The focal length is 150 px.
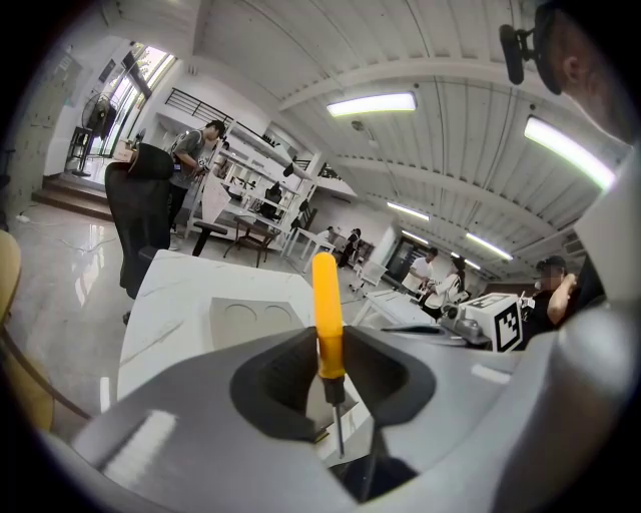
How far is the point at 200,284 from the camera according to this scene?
1.294 feet

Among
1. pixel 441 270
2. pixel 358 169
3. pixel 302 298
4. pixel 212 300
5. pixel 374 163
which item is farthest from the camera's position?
pixel 441 270

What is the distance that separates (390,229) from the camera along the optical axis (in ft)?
16.076

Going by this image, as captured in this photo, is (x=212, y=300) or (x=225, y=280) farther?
(x=225, y=280)

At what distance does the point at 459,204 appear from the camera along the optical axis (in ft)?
8.303

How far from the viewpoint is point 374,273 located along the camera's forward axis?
3.638 meters

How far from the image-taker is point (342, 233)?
5423mm

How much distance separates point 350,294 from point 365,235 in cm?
251.5

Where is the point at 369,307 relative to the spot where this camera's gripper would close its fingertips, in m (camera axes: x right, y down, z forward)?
(0.334, 0.347, 0.963)

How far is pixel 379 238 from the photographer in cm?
494.1

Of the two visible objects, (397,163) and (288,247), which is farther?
(288,247)

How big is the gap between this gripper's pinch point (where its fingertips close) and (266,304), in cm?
37.1

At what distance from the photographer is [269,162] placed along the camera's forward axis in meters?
6.458

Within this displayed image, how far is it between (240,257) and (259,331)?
2291mm

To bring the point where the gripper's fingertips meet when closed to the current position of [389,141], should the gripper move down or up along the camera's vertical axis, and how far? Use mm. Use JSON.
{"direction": "up", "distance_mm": 2003}

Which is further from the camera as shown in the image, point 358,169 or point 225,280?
point 358,169

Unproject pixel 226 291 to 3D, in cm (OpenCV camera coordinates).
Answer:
(-32.1, 12.3, 44.2)

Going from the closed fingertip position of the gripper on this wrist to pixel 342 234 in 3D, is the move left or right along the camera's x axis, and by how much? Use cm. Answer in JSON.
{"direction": "right", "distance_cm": 66.0}

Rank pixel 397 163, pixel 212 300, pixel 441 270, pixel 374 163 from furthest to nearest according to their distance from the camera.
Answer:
pixel 441 270, pixel 374 163, pixel 397 163, pixel 212 300

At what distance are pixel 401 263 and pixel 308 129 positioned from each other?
5.018 metres

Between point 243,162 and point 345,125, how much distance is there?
1.922 meters

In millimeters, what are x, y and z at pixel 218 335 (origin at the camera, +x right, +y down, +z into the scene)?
(-210, 163, 244)

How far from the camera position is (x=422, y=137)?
1.631 metres

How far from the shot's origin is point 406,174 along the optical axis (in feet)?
8.300

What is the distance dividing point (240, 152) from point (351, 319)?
25.881 feet

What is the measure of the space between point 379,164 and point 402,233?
322.7cm

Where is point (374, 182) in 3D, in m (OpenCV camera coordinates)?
(1.470, -2.084, 4.035)
